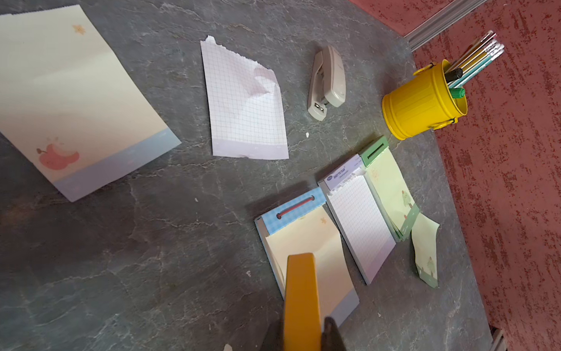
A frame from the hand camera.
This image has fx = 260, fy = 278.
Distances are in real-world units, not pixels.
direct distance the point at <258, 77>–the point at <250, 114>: 0.053 metres
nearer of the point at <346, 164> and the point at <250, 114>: the point at <250, 114>
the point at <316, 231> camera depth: 0.288 metres
